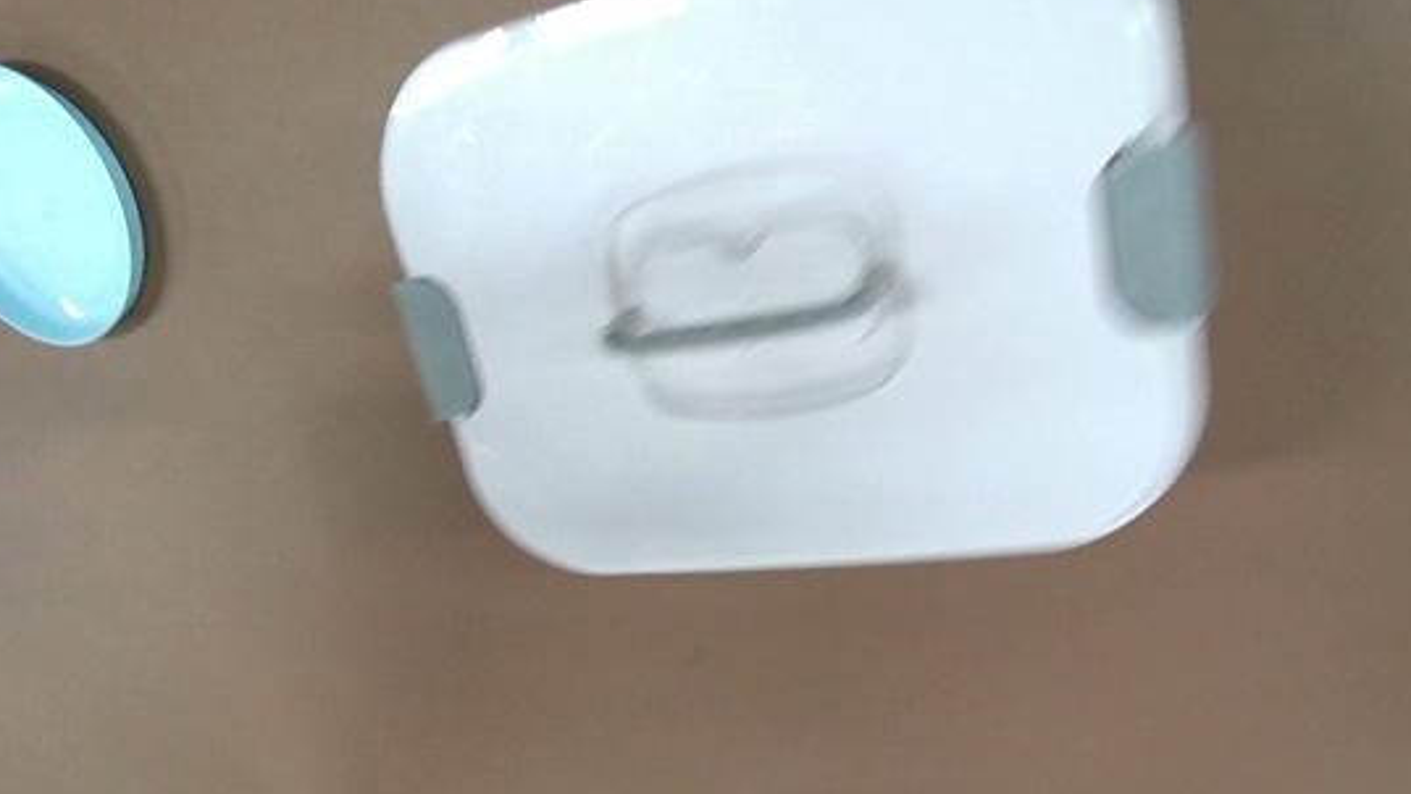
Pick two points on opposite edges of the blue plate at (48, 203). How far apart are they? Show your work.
Actual size ≈ 17.6 cm
Edge pixels: (51, 90), (51, 343)
Apparent size = 343 - 90 = 253 px
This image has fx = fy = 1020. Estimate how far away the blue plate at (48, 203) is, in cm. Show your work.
Depth = focal length × actual size / apparent size = 1020 × 17.6 / 253 = 71.0 cm
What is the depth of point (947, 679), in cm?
62.9
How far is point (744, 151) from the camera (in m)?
0.385
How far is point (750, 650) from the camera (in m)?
0.662
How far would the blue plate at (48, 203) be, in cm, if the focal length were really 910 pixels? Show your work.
Depth = focal length × actual size / apparent size = 910 × 17.6 / 253 = 63.3 cm
